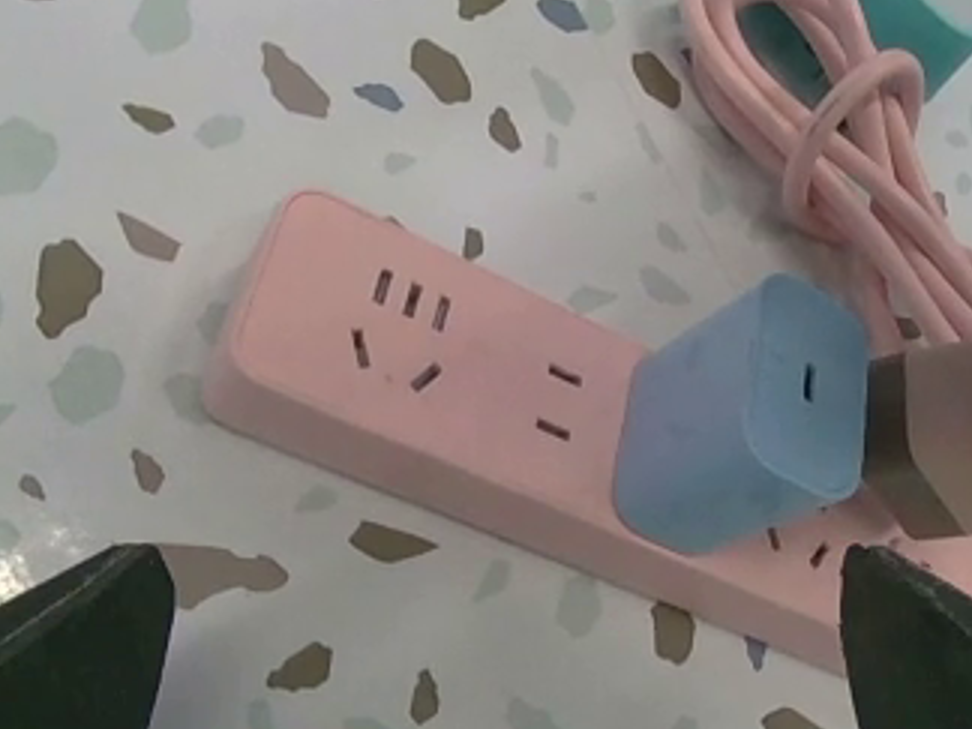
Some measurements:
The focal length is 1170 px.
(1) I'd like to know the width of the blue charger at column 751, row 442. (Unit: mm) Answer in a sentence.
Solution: For the blue charger at column 751, row 442, the width is 48mm.
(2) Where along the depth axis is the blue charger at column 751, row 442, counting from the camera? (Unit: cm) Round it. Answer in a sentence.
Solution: The blue charger at column 751, row 442 is at a depth of 20cm.
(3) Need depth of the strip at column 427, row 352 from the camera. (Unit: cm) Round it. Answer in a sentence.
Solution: The strip at column 427, row 352 appears at a camera distance of 22cm.
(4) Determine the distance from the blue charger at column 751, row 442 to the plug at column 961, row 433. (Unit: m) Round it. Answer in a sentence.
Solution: The 3D distance between the blue charger at column 751, row 442 and the plug at column 961, row 433 comes to 0.05m.
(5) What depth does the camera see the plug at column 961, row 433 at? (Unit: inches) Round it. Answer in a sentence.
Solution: From where the picture was taken, the plug at column 961, row 433 is about 9in away.
